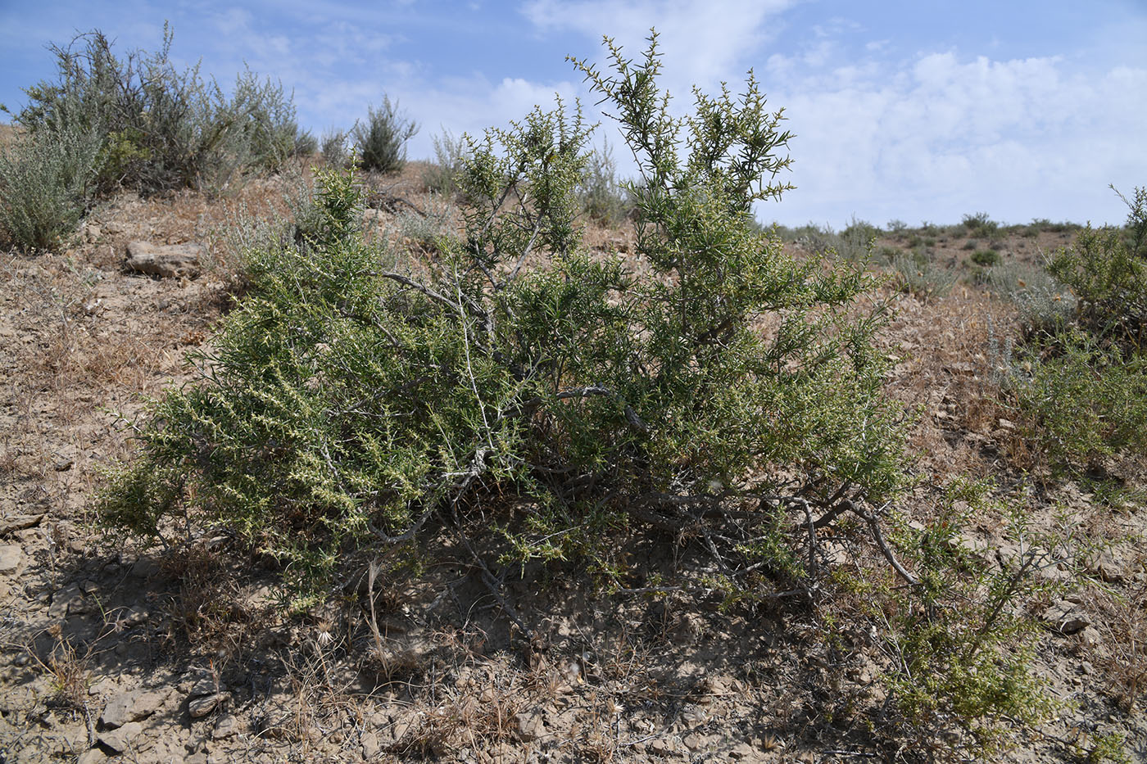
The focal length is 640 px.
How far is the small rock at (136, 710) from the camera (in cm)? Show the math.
Endpoints: (101, 714), (172, 690)
True span ≈ 30.4 cm
Span in pixels = √((172 - 101)² + (714 - 690)²) = 75 px
Distance = focal length · true span / span in pixels = 640 · 30.4 / 75 = 259.4 cm
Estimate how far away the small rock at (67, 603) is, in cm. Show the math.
Endpoints: (48, 612), (83, 601)
True span ≈ 17.2 cm
Span in pixels = √((83 - 48)² + (612 - 601)²) = 37 px
Distance = focal length · true span / span in pixels = 640 · 17.2 / 37 = 297.5 cm
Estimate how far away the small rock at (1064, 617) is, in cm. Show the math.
Endpoints: (1042, 617), (1088, 617)
True span ≈ 23.2 cm
Span in pixels = 1088 - 1042 = 46 px
Distance = focal length · true span / span in pixels = 640 · 23.2 / 46 = 322.8 cm
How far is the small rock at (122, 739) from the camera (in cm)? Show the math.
Endpoints: (98, 742), (141, 725)
True span ≈ 17.8 cm
Span in pixels = √((141 - 98)² + (742 - 725)²) = 46 px
Distance = focal length · true span / span in pixels = 640 · 17.8 / 46 = 247.7 cm
